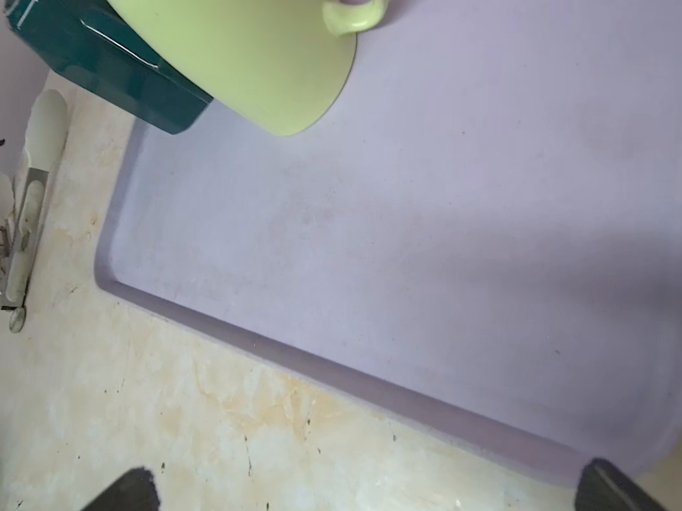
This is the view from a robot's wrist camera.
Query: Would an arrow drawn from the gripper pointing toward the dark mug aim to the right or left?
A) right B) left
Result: B
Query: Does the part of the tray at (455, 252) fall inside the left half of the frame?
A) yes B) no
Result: B
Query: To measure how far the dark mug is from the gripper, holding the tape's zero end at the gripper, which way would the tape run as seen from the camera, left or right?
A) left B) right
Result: A
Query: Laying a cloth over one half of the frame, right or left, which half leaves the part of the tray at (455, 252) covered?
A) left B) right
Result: B
